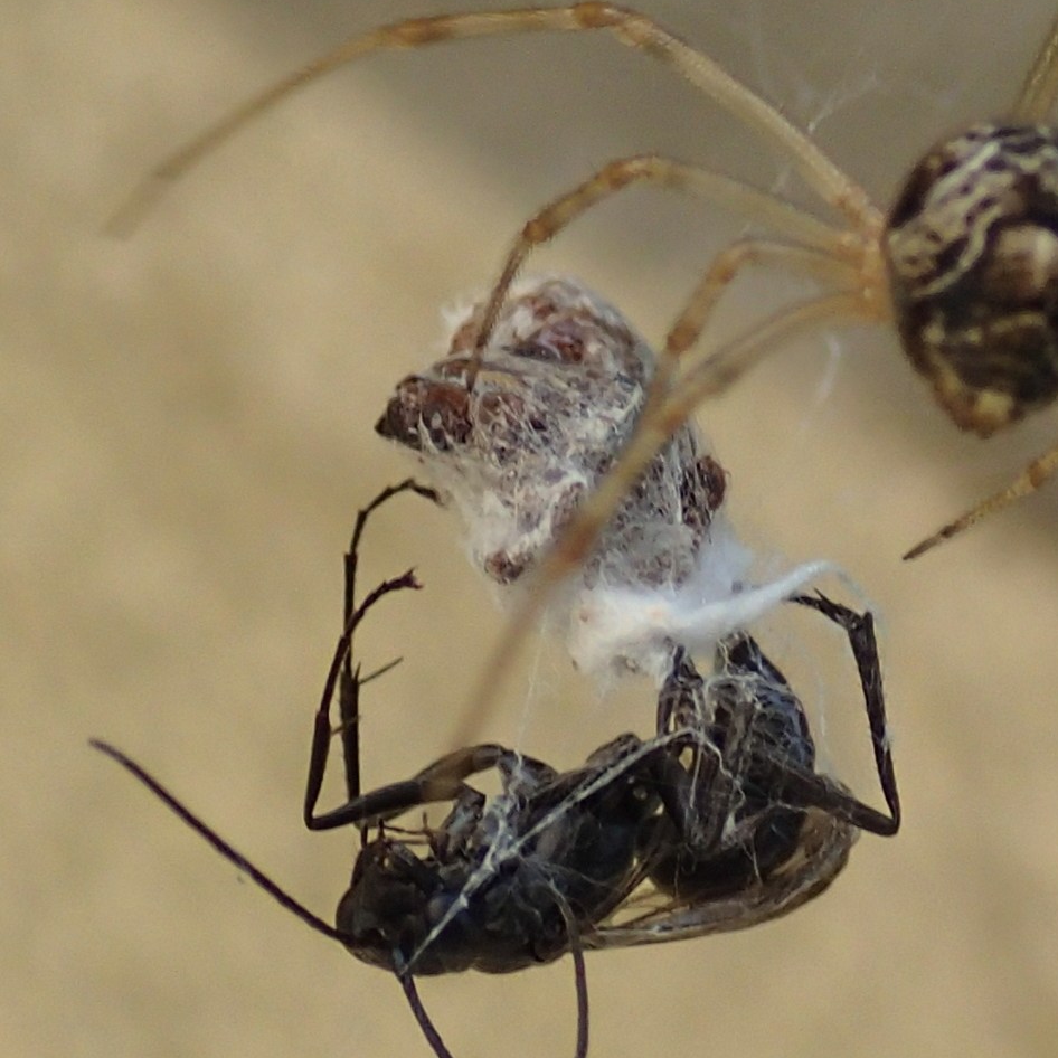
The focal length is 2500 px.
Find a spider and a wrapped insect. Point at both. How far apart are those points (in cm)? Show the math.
Spider: at (923, 258), depth ≈ 3.6 cm
Wrapped insect: at (578, 828), depth ≈ 3.8 cm
Gap in the image plane ≈ 1.0 cm
Depth gap = 3.8 − 3.6 = 0.2 cm
Straight-line distance = √(gap in the image plane² + depth gap²) = √(1.0² + 0.2²) = 1.0 cm
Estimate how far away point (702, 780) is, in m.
0.038
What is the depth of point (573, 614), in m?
0.038
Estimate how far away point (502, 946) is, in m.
0.038
